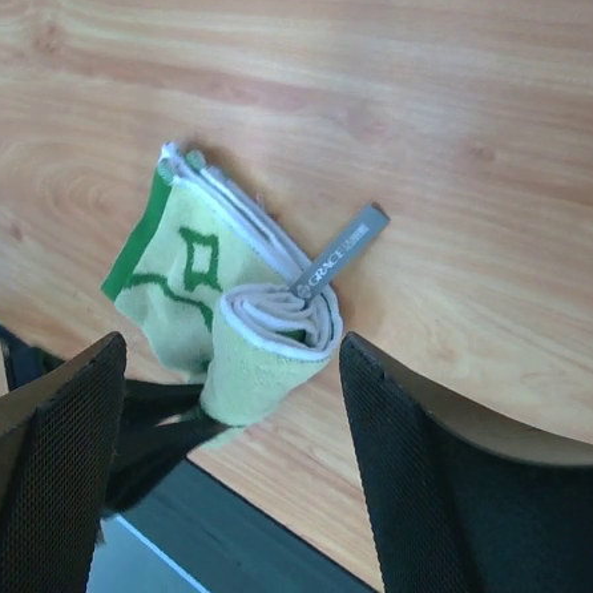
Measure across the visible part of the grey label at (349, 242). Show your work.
Physical size ≈ 5.6 cm
Endpoints: (299, 296), (380, 210)
Size in pixels = √((380 - 299)² + (296 - 210)²) = 118 px
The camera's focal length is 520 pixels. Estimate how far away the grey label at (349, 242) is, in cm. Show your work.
Distance = focal length · physical size / size in pixels = 520 · 5.6 / 118 = 24.7 cm
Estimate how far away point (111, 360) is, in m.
0.126
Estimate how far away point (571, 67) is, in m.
0.171
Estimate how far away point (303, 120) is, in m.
0.239
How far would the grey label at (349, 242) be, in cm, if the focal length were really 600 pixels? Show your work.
Distance = focal length · physical size / size in pixels = 600 · 5.6 / 118 = 28.5 cm
